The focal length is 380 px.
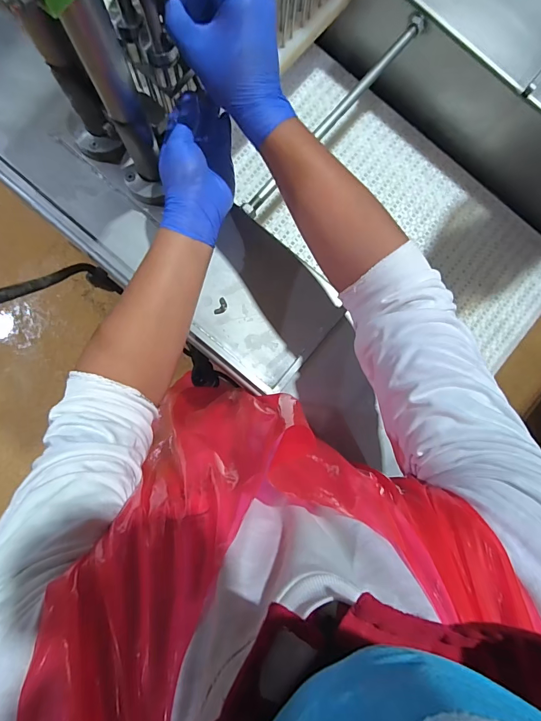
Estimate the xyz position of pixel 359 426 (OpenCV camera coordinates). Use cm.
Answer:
(12.1, 8.9, 50.8)

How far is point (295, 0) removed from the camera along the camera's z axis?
1.745 feet

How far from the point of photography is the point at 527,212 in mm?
726

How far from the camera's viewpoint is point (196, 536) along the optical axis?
0.24 meters

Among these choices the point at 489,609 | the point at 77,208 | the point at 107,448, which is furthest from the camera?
the point at 77,208

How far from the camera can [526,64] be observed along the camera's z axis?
562 millimetres

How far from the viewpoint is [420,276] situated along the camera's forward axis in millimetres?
344

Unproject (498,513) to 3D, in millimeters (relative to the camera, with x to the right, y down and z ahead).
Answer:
(137, 92, 227)

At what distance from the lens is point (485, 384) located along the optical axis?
0.978ft

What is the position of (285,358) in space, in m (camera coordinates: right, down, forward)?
(0.020, -0.002, 0.509)

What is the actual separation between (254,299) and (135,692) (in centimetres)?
41.7

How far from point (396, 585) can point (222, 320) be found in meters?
0.38

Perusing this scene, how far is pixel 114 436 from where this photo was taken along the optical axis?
326mm

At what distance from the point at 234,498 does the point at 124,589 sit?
8.3 cm

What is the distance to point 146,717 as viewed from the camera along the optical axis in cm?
16.3

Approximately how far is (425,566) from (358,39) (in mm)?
817

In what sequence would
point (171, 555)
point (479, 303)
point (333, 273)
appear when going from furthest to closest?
point (479, 303) > point (333, 273) > point (171, 555)

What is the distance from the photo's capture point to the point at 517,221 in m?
0.72

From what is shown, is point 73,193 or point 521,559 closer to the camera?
point 521,559

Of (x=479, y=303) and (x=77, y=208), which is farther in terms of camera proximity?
(x=479, y=303)

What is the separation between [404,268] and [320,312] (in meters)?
0.18

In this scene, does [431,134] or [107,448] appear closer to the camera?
[107,448]

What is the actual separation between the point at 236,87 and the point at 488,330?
0.58 meters
